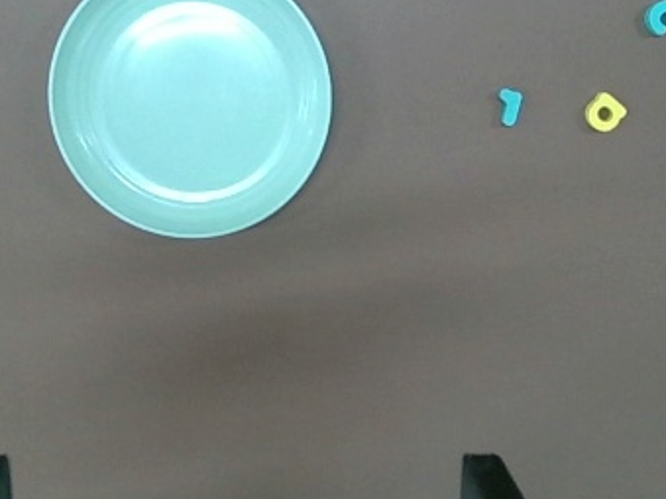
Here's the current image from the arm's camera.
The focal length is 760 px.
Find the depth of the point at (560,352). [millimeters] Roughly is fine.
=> 614
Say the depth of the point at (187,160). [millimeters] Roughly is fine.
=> 547
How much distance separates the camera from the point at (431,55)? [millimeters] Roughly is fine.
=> 549
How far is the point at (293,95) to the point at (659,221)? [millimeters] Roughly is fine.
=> 295
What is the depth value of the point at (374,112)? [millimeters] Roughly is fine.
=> 557
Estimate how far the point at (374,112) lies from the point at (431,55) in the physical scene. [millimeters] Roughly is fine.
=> 58
